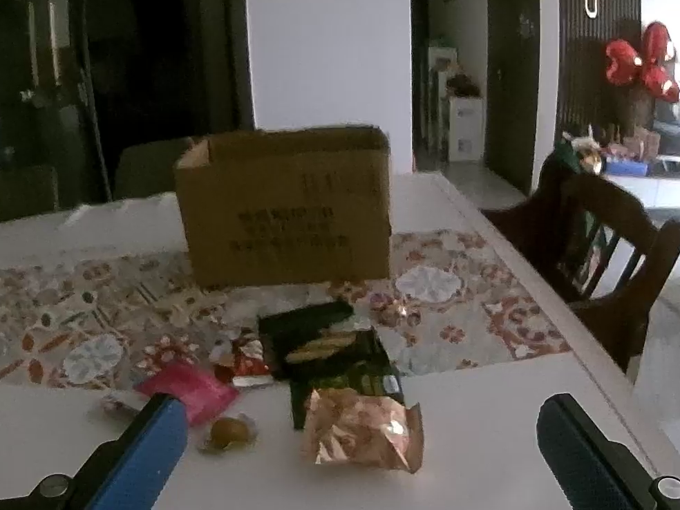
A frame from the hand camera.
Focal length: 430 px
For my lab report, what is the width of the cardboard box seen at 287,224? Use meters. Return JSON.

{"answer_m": 0.229}

